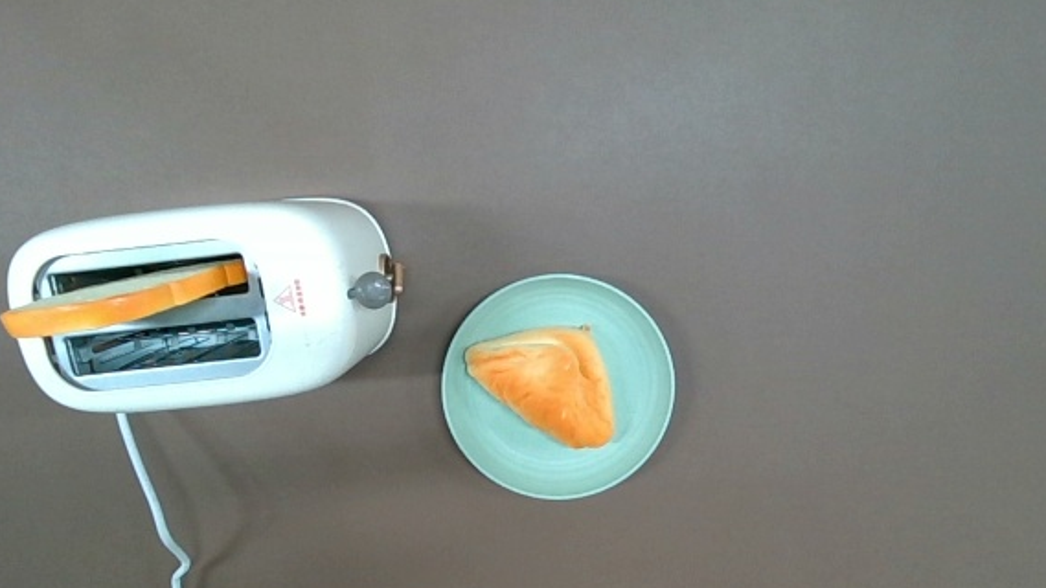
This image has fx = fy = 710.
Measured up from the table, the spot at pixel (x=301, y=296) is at 6.4 inches.
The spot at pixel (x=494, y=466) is 0.6 inches above the table.
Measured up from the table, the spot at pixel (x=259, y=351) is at 5.9 inches.
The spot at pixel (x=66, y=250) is 6.3 inches above the table.
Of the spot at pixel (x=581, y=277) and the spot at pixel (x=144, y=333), the spot at pixel (x=144, y=333) is higher.
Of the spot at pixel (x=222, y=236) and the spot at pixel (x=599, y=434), the spot at pixel (x=222, y=236) is higher.
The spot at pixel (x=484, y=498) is 0.0 inches above the table.
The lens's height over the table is 24.1 inches.
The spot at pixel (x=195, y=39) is 0.0 inches above the table.
